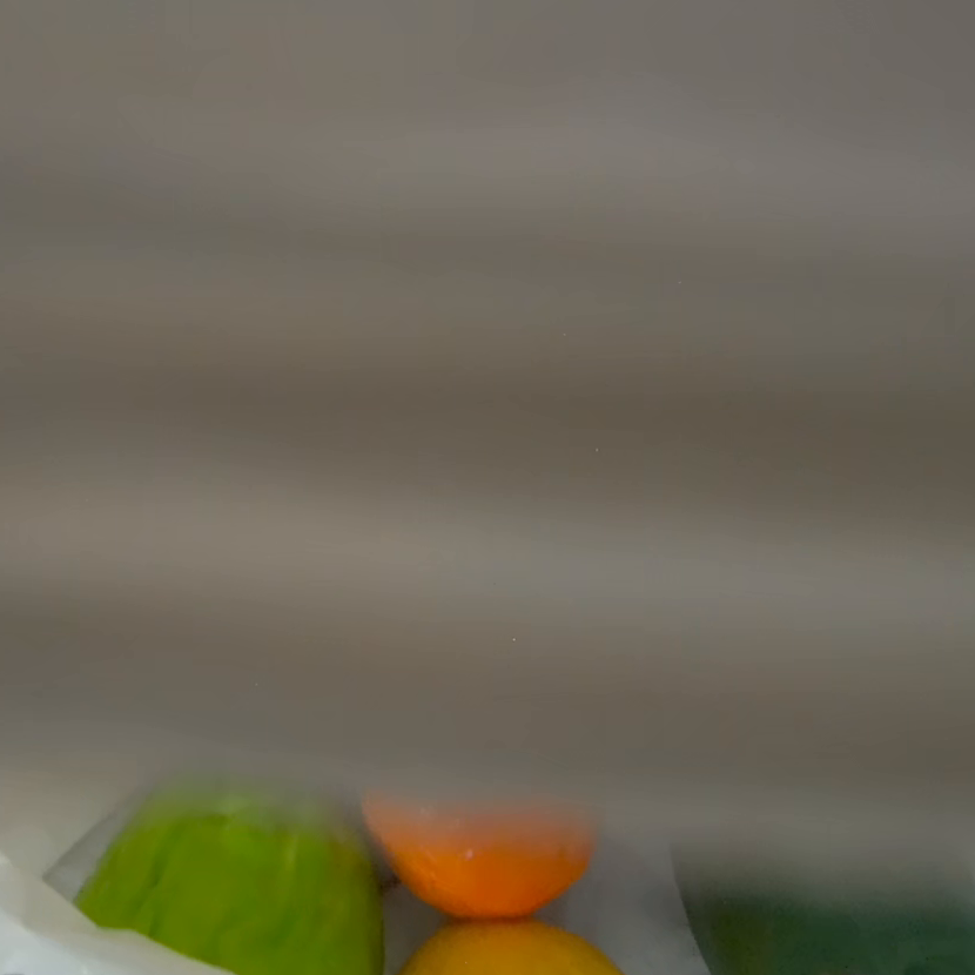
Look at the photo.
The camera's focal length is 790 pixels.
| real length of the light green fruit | 7.9 centimeters |
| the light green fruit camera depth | 20.7 centimeters |
